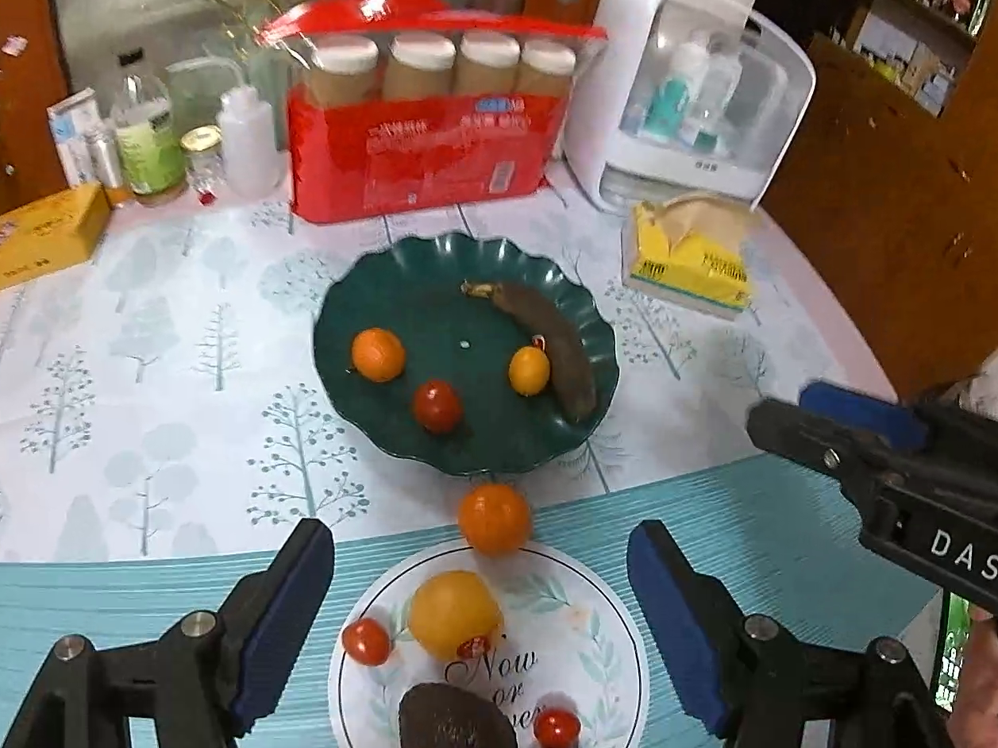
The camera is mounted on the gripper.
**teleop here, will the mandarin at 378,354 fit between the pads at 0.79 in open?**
no

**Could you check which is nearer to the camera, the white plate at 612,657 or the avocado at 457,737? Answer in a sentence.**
Of the white plate at 612,657 and the avocado at 457,737, nearest the camera position is the avocado.

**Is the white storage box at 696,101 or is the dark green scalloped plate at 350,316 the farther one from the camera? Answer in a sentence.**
Given the white storage box at 696,101 and the dark green scalloped plate at 350,316, the farther one from the lens is the white storage box.

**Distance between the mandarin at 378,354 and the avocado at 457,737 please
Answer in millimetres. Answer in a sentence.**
Measured point to point, the mandarin at 378,354 and the avocado at 457,737 are 252 mm apart.

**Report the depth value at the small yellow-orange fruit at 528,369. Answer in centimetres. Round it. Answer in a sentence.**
Looking through the camera, the small yellow-orange fruit at 528,369 is about 36 cm away.

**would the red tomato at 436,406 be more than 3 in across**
no

